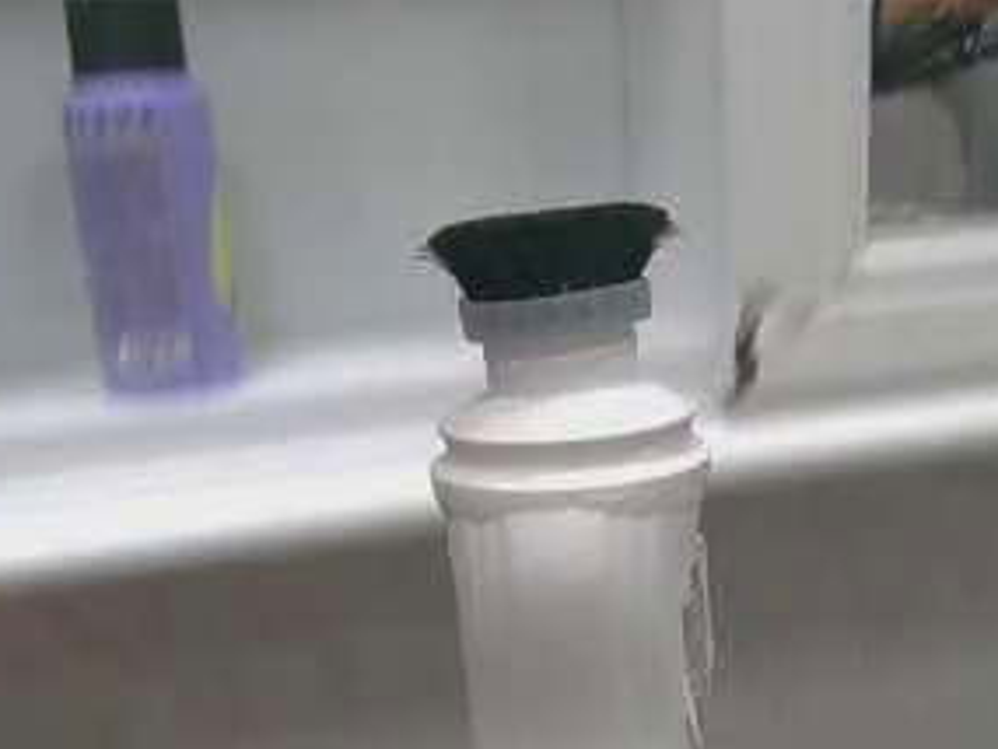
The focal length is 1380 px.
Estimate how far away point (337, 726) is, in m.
0.522
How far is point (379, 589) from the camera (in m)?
0.511
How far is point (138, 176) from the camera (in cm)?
38.8
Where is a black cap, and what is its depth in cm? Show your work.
Location: (127, 33)
Opposite edges: (69, 32), (181, 28)
Apparent size = sqrt((181 - 69)**2 + (32 - 28)**2) = 112 px
True size ~ 3.0 cm
Distance from the camera = focal length * true size / apparent size = 1380 * 3.0 / 112 = 37.0 cm
